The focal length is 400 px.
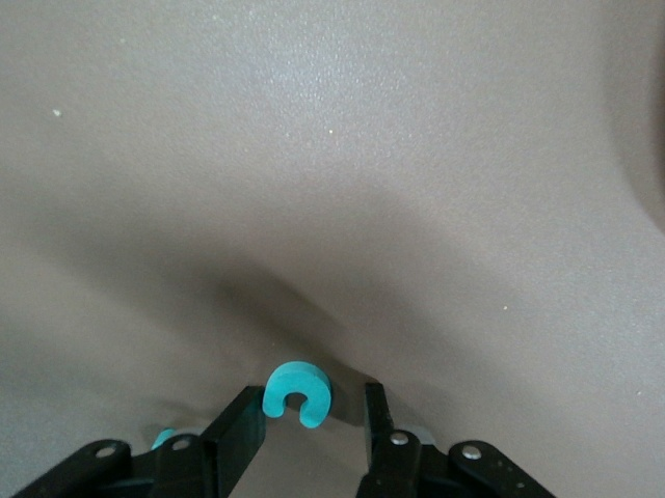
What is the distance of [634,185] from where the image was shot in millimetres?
143

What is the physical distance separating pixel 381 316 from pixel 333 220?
0.132 ft

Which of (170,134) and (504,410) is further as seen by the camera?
(504,410)

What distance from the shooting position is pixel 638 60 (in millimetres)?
134

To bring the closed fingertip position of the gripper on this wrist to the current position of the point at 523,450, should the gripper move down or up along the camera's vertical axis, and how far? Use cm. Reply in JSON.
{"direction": "down", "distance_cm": 1.9}

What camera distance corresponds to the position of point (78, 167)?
131 mm

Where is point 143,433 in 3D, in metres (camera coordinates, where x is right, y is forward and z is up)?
(-0.073, 0.153, -0.069)

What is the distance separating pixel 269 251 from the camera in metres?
0.14

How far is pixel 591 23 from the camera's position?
0.428 feet

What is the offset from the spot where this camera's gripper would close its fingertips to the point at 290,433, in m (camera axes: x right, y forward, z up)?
(-0.007, -0.007, -0.008)

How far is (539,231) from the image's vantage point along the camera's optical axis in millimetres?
145

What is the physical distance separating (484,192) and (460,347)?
59 millimetres

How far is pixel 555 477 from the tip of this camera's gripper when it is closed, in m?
0.11

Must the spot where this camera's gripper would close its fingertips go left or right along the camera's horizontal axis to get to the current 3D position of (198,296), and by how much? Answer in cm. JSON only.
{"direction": "left", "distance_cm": 3.8}

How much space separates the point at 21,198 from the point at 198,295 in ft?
0.21

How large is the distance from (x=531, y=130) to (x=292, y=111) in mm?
81

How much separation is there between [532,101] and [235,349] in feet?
0.44

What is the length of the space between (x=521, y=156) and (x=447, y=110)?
0.03 meters

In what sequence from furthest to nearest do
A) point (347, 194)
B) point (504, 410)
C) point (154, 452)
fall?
point (504, 410), point (347, 194), point (154, 452)

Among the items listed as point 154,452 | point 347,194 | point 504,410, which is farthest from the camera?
point 504,410

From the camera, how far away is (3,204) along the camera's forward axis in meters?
0.13

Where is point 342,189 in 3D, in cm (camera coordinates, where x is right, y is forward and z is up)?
(0.2, 13.8, 2.2)

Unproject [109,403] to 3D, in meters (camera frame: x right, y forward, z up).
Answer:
(-0.085, 0.149, -0.056)

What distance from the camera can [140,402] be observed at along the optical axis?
150 mm

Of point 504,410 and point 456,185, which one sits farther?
point 504,410

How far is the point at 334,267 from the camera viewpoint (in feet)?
0.47
